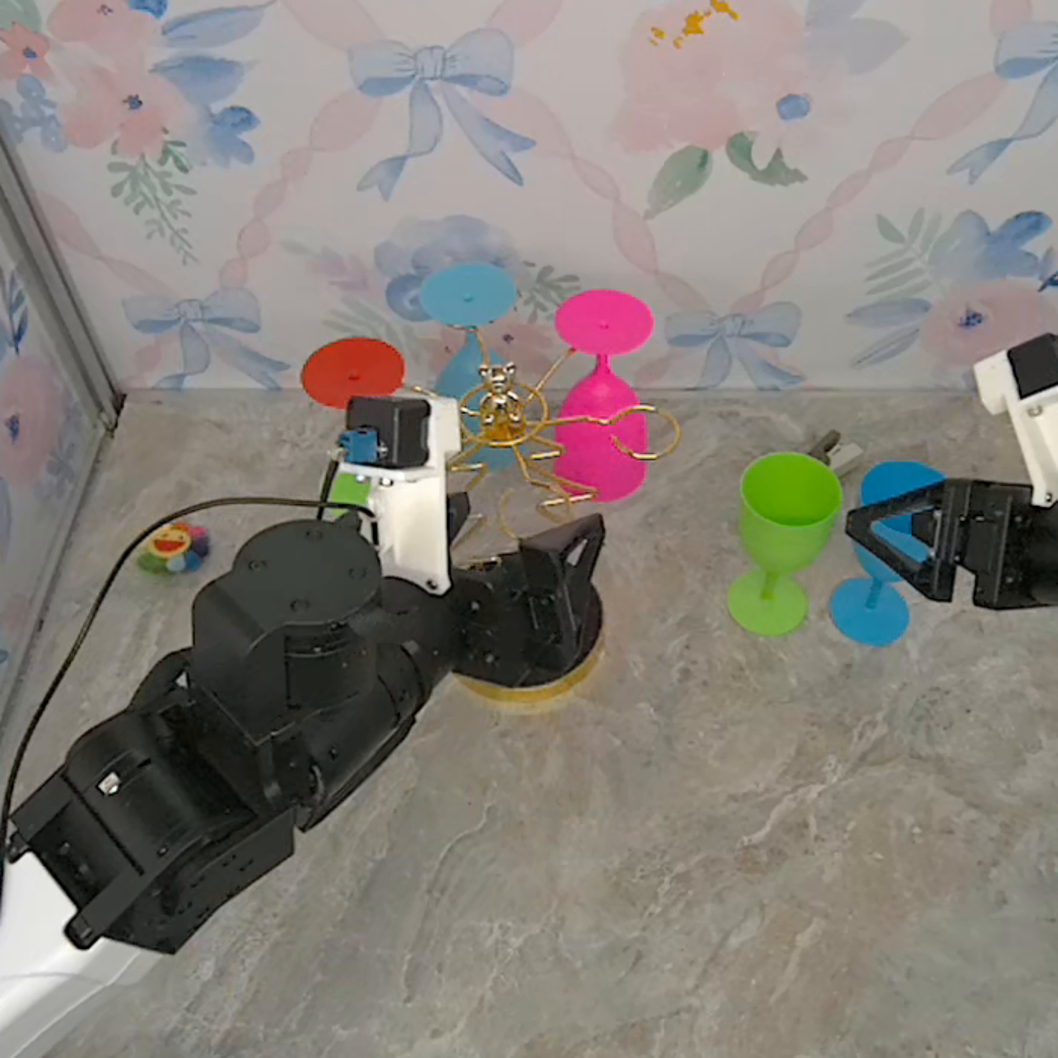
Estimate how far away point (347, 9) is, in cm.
94.0
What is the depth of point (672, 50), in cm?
97.1
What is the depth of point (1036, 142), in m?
1.039
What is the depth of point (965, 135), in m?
1.031
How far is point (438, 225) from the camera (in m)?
1.104
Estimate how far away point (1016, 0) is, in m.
0.938
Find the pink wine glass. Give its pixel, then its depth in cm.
(601, 420), 80.9 cm
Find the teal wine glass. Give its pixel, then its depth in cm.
(467, 298), 88.1 cm
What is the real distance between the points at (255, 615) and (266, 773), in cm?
6.3
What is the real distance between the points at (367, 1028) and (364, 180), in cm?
73.4
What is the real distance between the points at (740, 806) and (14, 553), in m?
0.728
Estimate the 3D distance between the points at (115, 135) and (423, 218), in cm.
28.5
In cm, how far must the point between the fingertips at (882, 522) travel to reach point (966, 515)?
9.7
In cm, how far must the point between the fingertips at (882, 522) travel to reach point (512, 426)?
27.6
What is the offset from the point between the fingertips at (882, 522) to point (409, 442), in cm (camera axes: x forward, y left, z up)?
-17.7, 25.9, 3.7
